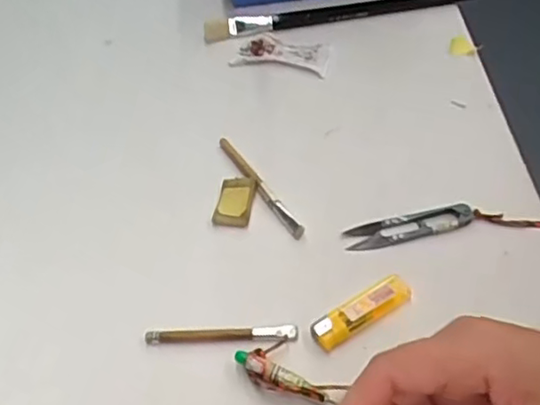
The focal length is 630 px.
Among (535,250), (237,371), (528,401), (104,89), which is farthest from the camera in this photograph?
(104,89)

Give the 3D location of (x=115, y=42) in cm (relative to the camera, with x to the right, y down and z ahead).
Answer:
(-17.1, -17.7, 69.1)

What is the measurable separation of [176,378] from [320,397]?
103 millimetres

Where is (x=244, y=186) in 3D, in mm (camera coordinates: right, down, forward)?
(-22, -14, 544)

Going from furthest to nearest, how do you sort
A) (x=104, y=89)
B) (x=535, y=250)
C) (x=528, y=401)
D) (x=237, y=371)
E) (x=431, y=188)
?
(x=104, y=89) > (x=431, y=188) > (x=535, y=250) > (x=237, y=371) > (x=528, y=401)

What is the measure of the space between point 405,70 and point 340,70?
6.2cm

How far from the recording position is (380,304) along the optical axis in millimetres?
467

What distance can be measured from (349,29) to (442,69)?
0.112 m

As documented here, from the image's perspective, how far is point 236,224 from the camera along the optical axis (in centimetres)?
52.9

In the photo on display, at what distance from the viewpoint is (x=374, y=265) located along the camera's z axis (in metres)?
0.506

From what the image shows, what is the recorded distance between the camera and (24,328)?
0.510 metres

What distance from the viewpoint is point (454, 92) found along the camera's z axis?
0.605 m

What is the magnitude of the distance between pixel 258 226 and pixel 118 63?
0.905ft

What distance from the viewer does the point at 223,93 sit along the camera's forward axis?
64.2 cm

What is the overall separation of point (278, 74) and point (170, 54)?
0.122 metres

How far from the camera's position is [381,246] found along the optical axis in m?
0.511

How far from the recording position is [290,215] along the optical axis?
526 millimetres

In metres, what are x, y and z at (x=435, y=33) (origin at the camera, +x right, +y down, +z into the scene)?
(0.168, -0.172, 0.656)

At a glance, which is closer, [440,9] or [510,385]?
[510,385]

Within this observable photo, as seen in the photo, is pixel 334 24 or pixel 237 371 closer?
pixel 237 371

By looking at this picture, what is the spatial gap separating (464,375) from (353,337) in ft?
0.686

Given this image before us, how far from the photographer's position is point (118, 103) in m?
0.669
